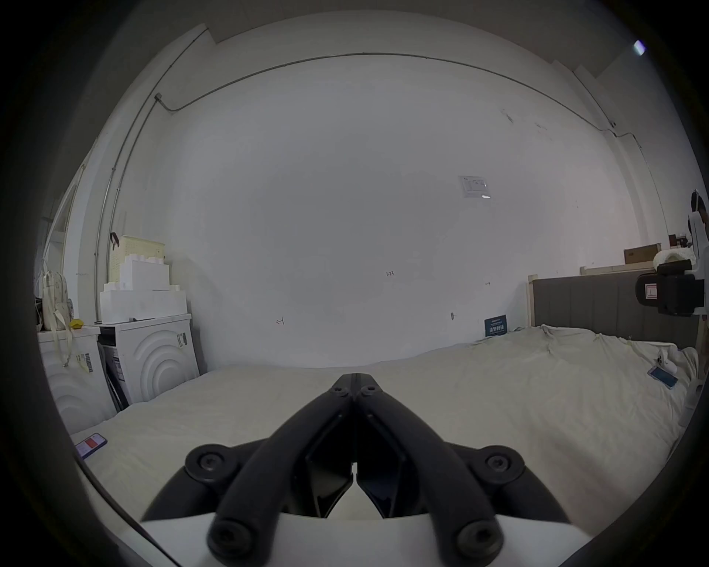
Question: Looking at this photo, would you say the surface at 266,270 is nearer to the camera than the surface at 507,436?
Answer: No.

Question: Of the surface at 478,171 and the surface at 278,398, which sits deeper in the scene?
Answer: The surface at 478,171.

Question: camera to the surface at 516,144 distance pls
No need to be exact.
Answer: 45 inches.

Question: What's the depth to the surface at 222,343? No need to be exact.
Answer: 45 inches.

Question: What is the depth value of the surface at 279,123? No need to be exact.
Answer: 47 inches.

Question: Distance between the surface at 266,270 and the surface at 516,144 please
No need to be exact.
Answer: 85 inches.

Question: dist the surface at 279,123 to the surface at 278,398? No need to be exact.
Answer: 68 inches.

